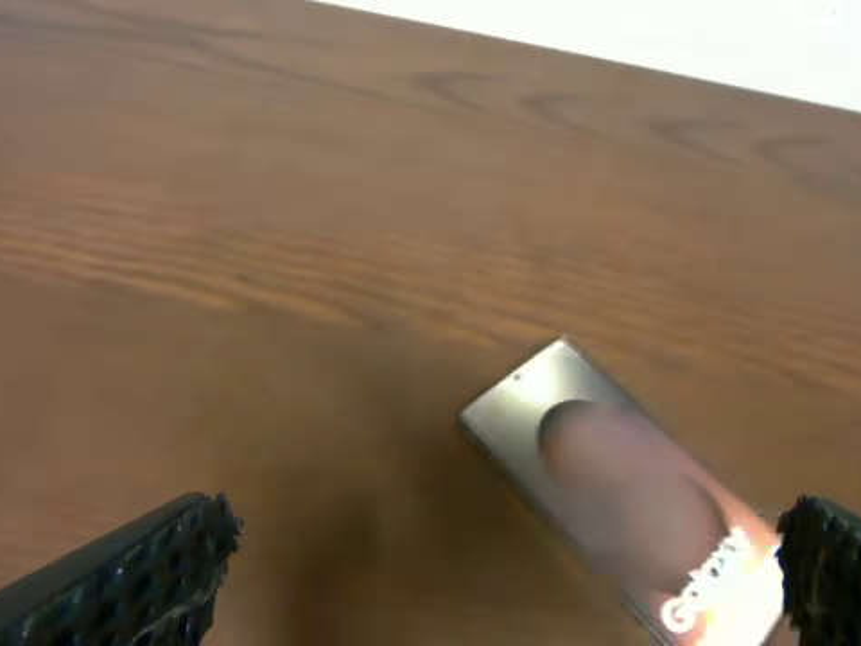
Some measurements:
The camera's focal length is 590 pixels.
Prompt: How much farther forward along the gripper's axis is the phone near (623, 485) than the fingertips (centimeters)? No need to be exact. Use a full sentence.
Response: The approach depth from the fingertips to the phone near (623, 485) is about 15 centimeters.

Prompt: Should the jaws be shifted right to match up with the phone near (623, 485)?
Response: Yes

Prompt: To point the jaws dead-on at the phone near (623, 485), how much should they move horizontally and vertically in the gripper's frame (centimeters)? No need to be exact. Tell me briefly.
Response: Move 6 centimeters to the right and 12 centimeters down.

